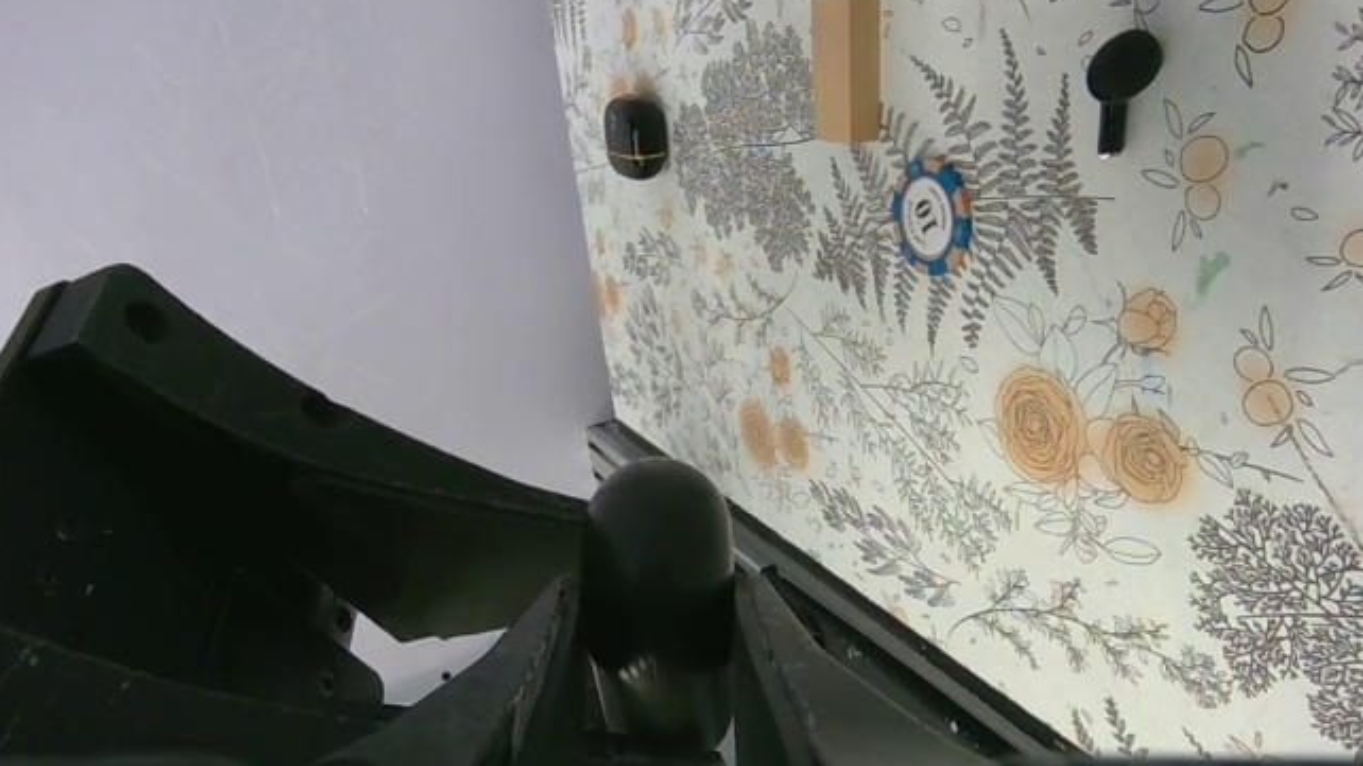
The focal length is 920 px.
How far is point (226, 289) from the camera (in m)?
0.696
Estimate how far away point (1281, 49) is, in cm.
19.6
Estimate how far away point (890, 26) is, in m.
0.311
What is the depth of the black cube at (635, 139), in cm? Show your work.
True size ≈ 4.4 cm
Opposite edges: (635, 96), (635, 179)
Size in the image = 179 − 96 = 83 px
Depth = focal length × true size / size in the image = 920 × 4.4 / 83 = 48.8 cm
